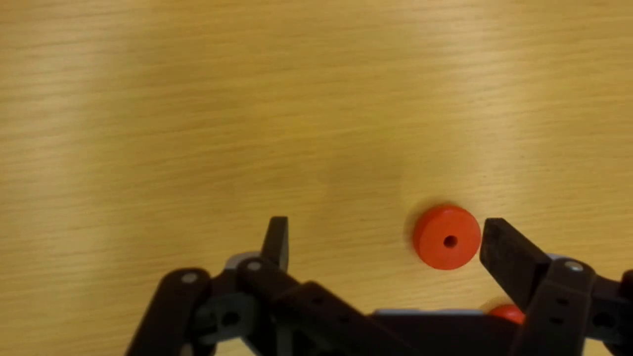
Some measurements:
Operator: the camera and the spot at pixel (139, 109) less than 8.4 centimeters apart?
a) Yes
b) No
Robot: b) No
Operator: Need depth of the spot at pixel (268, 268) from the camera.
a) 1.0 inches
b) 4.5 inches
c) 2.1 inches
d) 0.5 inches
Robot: b) 4.5 inches
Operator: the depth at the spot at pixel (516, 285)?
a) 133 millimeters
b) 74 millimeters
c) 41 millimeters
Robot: a) 133 millimeters
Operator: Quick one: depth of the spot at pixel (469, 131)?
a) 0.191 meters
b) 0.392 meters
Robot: a) 0.191 meters
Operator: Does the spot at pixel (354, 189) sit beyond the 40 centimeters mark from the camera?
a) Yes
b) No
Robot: b) No
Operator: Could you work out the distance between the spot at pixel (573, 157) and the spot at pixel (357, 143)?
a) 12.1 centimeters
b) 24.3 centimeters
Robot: a) 12.1 centimeters
